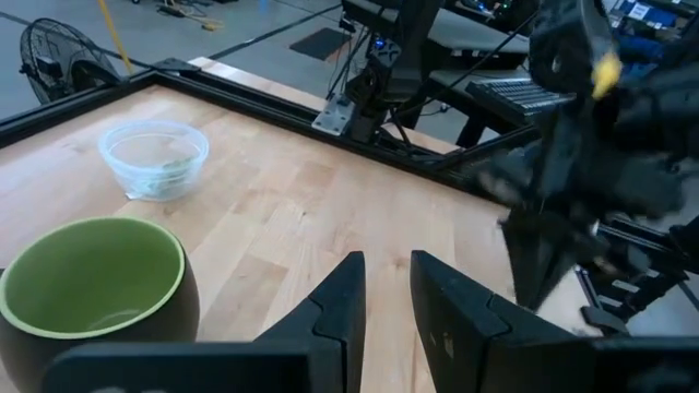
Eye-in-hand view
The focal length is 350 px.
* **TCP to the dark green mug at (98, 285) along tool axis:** 9.9 centimetres.
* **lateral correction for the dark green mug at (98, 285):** Left.
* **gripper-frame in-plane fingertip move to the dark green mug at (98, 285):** Left 17.6 centimetres; down 7.5 centimetres.
